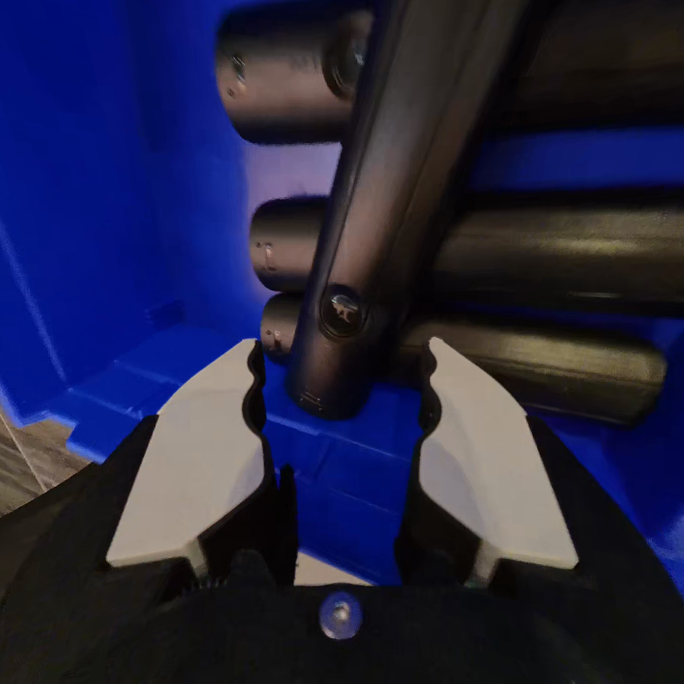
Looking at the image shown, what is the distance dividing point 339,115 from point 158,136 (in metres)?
0.108

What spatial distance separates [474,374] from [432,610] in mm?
69

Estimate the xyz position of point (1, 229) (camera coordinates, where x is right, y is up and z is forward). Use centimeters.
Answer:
(-13.8, 4.4, 14.7)

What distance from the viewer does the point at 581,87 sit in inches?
4.32

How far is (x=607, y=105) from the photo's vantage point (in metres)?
0.111

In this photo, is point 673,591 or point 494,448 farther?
point 494,448

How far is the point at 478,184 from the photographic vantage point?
14.8cm

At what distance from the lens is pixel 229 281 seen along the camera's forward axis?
0.702 ft

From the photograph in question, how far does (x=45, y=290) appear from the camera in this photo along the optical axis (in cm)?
16.7

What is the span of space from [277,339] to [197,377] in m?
0.088

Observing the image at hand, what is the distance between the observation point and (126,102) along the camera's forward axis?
0.181 metres

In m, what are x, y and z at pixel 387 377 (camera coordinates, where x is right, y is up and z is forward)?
(0.022, -0.019, 0.176)

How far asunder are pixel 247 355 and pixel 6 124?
0.134m

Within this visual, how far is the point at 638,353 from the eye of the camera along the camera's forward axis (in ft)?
0.454

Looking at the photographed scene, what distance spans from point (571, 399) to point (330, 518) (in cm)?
11.0

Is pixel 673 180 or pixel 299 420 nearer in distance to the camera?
pixel 673 180

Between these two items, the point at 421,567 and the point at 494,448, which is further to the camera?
the point at 494,448

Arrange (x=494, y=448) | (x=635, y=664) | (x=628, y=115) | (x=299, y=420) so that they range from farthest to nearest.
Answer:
(x=299, y=420) > (x=628, y=115) > (x=494, y=448) > (x=635, y=664)

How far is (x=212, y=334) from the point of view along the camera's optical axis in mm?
233

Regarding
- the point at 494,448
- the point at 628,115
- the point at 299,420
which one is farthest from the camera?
the point at 299,420

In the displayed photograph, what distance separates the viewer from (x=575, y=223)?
0.410ft

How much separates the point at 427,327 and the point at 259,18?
0.130 meters

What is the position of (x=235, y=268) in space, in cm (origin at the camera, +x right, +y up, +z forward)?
(-6.2, 4.1, 20.9)
